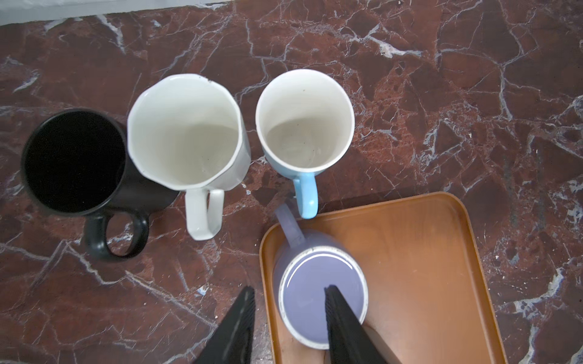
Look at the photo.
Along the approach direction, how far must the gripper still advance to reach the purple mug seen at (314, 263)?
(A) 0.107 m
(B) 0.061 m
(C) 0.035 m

B

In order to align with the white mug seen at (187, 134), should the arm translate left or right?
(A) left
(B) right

A

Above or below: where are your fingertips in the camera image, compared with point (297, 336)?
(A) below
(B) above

B

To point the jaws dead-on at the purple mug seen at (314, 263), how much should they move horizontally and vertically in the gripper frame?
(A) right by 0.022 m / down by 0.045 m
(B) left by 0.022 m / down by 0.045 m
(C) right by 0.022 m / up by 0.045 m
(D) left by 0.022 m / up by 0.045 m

A

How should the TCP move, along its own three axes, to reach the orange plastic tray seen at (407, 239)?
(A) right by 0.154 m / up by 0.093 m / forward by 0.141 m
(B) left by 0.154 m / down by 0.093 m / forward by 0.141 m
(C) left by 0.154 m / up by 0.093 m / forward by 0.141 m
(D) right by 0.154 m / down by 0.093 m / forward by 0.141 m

D

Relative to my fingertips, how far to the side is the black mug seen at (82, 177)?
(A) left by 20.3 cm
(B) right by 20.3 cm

A

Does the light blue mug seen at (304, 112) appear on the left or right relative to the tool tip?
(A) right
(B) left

A

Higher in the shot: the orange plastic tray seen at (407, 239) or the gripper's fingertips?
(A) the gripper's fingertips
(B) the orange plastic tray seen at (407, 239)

B

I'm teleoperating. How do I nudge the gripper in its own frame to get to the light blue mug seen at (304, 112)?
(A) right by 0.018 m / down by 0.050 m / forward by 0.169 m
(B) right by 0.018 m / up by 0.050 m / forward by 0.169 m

B

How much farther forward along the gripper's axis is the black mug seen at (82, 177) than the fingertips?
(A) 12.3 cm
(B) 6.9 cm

A

